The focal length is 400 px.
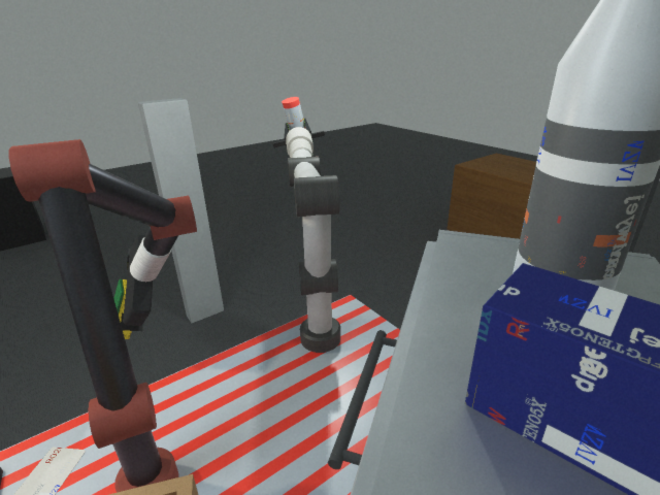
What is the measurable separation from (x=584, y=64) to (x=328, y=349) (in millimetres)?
603

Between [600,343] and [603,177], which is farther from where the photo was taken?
[603,177]

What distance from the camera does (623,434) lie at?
192 millimetres

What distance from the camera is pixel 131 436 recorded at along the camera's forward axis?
1.513 feet

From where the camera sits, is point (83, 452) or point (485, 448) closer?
point (485, 448)

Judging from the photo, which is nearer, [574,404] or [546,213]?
[574,404]

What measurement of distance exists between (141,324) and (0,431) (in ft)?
4.051

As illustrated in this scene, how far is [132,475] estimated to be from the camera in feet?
1.608

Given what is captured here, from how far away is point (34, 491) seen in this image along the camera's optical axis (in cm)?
53.2

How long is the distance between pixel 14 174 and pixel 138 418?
0.922ft

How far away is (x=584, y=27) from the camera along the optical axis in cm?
26.6

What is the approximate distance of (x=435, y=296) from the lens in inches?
14.14

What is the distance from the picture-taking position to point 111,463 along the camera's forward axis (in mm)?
566

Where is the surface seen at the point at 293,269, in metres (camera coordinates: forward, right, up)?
(2.357, -0.214, -0.129)

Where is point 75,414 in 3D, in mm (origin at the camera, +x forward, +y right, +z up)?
(1472, -926, -607)

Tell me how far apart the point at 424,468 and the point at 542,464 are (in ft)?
0.210

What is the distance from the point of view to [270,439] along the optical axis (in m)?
0.594
